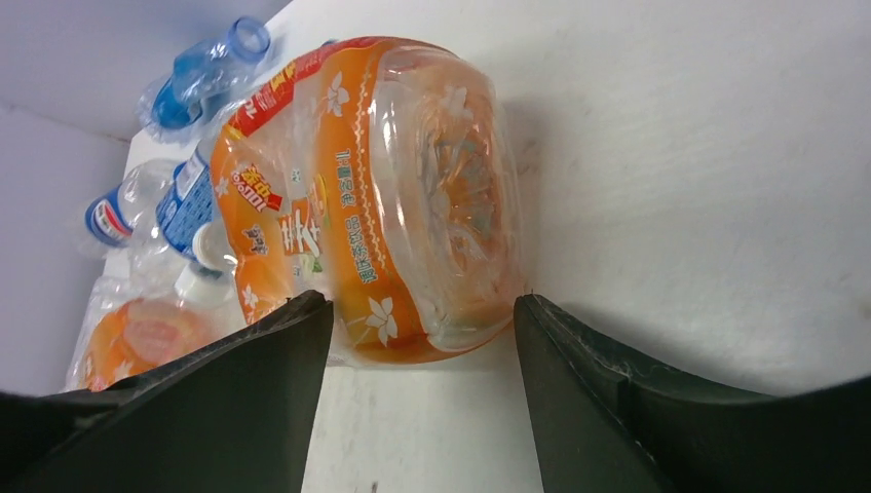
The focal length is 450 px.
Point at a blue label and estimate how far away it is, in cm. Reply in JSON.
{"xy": [107, 225], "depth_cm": 40.3}
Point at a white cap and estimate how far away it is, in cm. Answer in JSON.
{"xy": [203, 287], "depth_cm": 27.6}
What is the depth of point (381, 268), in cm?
12.0
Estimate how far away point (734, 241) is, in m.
0.13
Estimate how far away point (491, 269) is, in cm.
13.2
